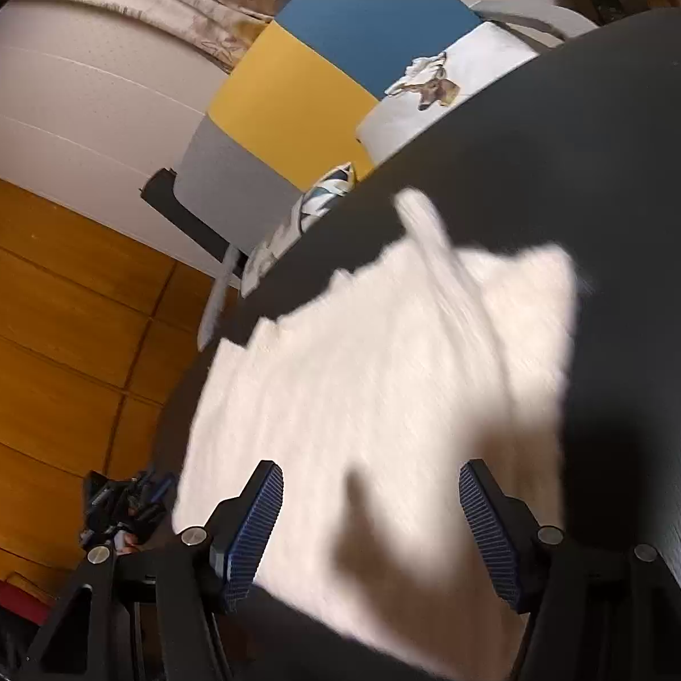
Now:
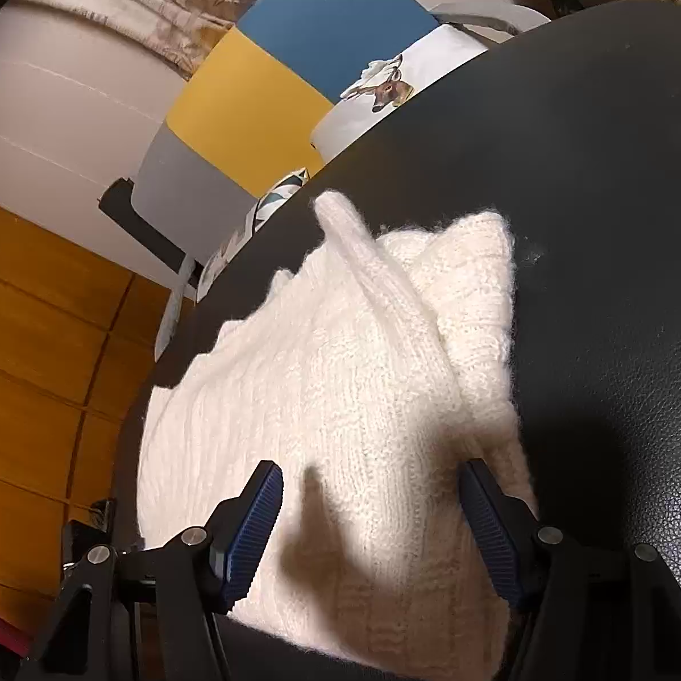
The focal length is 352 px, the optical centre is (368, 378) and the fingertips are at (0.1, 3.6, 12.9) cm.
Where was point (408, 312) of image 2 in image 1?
[476, 334]
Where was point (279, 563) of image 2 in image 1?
[326, 553]
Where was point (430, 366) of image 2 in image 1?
[493, 393]
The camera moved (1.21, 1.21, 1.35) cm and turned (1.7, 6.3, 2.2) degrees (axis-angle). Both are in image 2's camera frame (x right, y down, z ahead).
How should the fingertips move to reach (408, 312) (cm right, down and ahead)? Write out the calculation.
Same point in image 1: (476, 334)
Lens distortion: small
Without the rotation = (476, 334) rotated by (-1.7, -6.3, -2.2) degrees = (433, 342)
Disparity in y = 342 - 312 = 30 px
Pixels from centre = 342 - 378 = -36 px
Depth = (focal length × move down - pixels from centre × move ahead) / disparity = (352 × 1.21 - (-36) × 1.35) / 30 = (425.92 - (-48.6)) / 30 = 474.52 / 30 = 15.8 cm
Right of the camera = (x - centre x) × depth / focal length = (408 - 368) × 15.8 / 352 = 1.8 cm
Down from the camera = (y - centre y) × depth / focal length = (312 - 378) × 15.8 / 352 = -3.0 cm
From the fingertips = (right, down, depth) - fingertips = (1.8, -3.0, 15.8) - (0.1, 3.6, 12.9) = (1.7, -6.6, 2.9) cm
Is that point where the fingertips would close? no
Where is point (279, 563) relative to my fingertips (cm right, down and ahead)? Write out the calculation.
Same point in image 1: (326, 553)
Lens distortion: too large to triangulate
Depth by eye ≈ 15.0 cm
Right of the camera ≈ -4.3 cm
Down from the camera ≈ 9.0 cm
From the fingertips = (right, down, depth) - fingertips = (-4.3, 9.0, 15.0) - (0.1, 3.6, 12.9) = (-4.4, 5.4, 2.1) cm
Is that point where the fingertips would close? no
